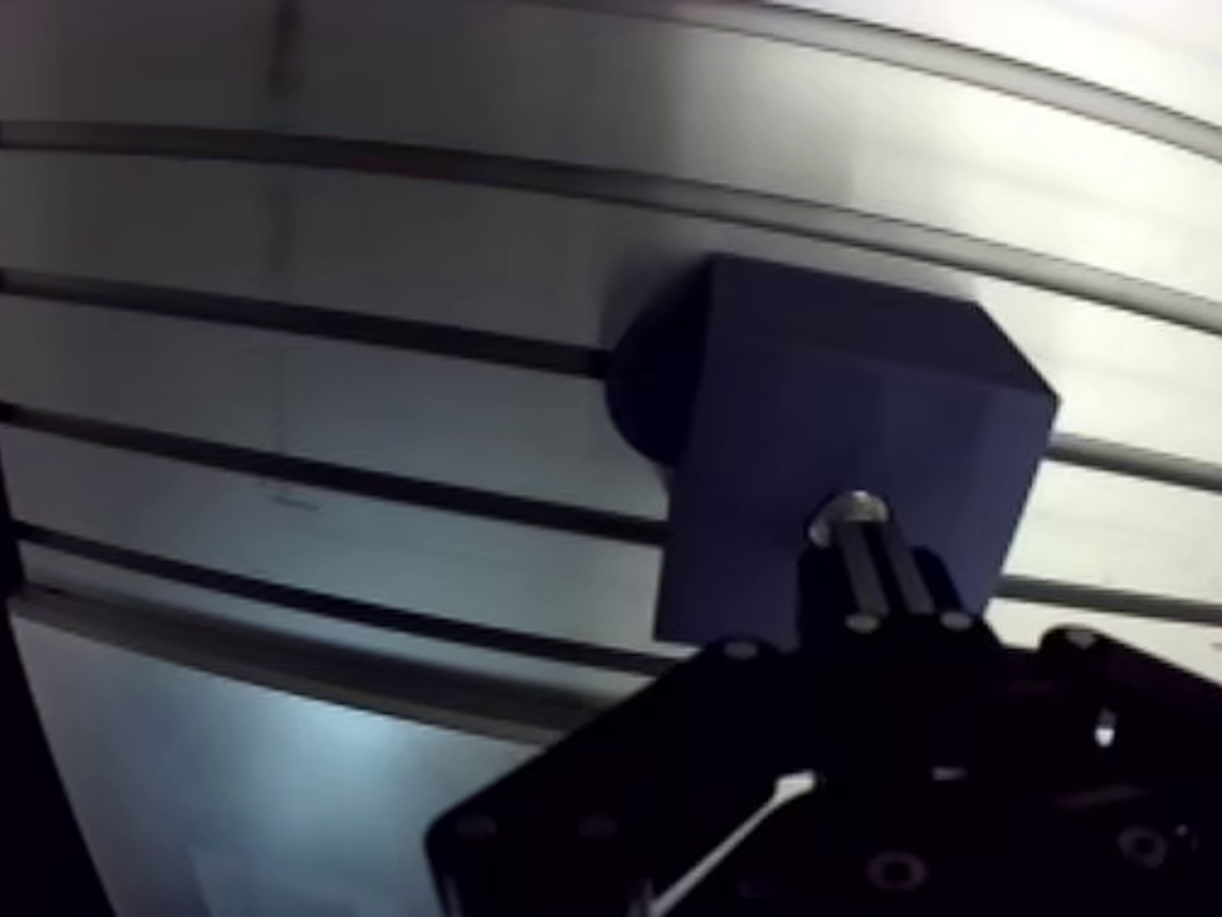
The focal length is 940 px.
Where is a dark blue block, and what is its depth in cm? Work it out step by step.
Position in the image: (867, 393)
Edge pixels: (682, 446), (1027, 485)
Apparent size = sqrt((1027 - 682)**2 + (485 - 446)**2) = 347 px
True size ~ 7.4 cm
Depth = focal length * true size / apparent size = 940 * 7.4 / 347 = 20.0 cm
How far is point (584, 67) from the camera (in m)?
0.221
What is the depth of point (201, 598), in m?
0.299
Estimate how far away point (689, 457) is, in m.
0.192
